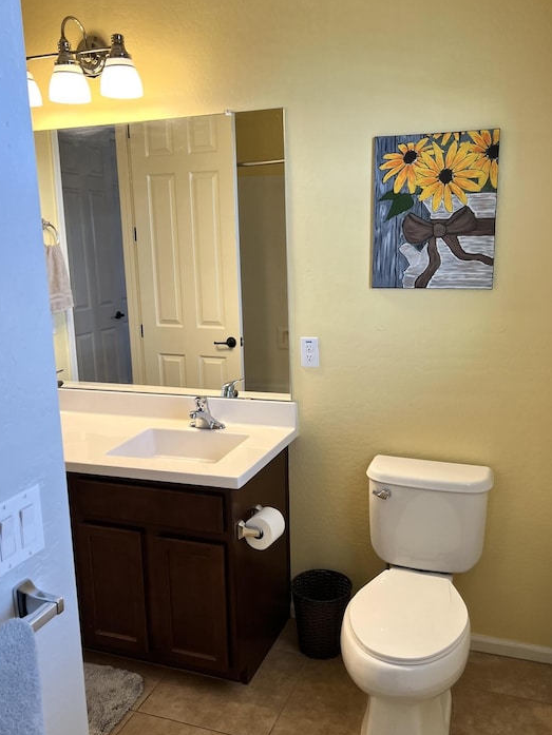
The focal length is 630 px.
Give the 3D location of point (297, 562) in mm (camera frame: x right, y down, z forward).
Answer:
(90, 824, 2671)

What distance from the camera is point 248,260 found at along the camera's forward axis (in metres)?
2.48

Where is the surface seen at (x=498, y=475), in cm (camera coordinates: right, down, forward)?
(82, 40, 231)

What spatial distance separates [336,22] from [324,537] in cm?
196

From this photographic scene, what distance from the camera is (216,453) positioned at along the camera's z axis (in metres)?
2.47

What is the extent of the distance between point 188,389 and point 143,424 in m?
0.23

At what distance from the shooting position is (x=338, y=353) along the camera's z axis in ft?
7.98

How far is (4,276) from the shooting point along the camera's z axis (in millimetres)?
962

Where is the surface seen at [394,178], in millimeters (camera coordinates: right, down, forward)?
(424, -677, 2235)

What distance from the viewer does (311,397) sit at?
2506 mm

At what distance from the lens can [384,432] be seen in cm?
243

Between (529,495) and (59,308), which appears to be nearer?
(529,495)

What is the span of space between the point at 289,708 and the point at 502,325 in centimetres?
152

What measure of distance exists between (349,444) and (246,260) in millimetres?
832

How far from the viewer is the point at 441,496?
2185 millimetres

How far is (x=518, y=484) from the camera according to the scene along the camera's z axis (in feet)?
7.50

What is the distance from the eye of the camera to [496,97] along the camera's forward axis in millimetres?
2077

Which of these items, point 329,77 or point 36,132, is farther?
point 36,132

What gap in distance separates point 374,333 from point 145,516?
1.06 metres

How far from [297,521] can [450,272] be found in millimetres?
1189
